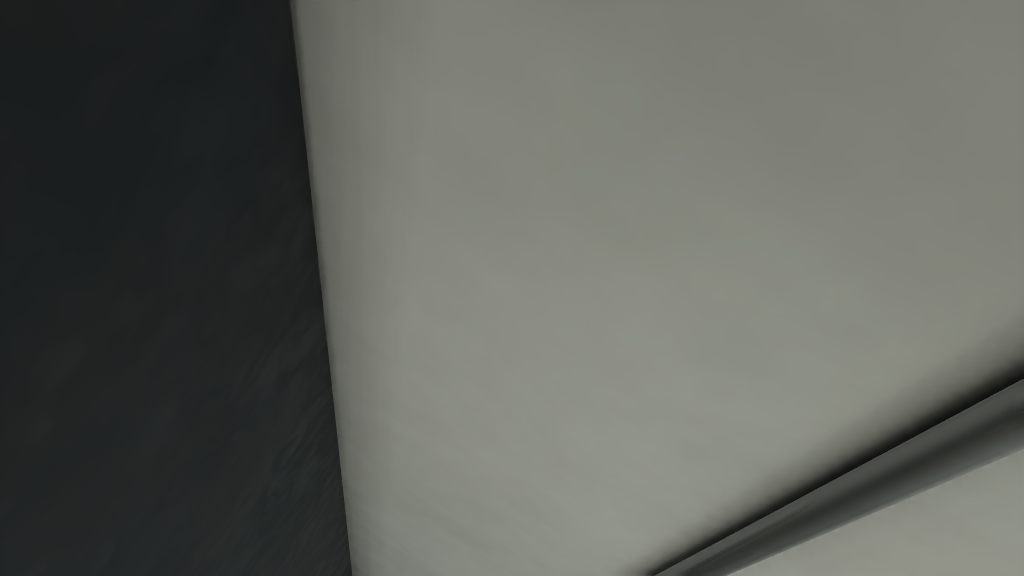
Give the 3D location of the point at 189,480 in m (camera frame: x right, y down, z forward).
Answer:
(-0.141, 0.084, 0.395)

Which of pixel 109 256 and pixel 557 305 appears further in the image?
pixel 557 305

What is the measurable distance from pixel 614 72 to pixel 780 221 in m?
0.05

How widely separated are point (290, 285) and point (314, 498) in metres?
0.34

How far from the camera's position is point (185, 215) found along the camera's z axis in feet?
0.86

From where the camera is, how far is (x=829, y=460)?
296 mm

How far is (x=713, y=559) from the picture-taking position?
387mm

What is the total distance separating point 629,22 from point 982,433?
0.425 feet

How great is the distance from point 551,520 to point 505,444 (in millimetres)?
85

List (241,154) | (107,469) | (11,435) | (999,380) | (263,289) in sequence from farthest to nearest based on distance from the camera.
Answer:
(263,289) → (107,469) → (241,154) → (11,435) → (999,380)

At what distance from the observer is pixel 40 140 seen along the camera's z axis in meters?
0.19

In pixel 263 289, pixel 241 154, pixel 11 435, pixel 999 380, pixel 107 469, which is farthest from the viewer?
pixel 263 289

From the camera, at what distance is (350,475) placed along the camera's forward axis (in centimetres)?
71.7

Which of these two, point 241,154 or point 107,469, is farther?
point 107,469

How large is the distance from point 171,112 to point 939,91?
0.18m

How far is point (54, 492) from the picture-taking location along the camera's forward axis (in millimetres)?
285

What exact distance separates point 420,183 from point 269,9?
7.6 centimetres

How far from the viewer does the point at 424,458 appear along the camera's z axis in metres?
0.56

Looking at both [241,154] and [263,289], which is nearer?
[241,154]

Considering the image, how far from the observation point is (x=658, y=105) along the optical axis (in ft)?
0.69

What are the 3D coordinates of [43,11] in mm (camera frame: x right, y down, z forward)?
(-89, -52, 171)

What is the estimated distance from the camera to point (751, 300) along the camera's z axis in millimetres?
250

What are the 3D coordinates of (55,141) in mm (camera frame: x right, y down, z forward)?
(-98, -31, 195)
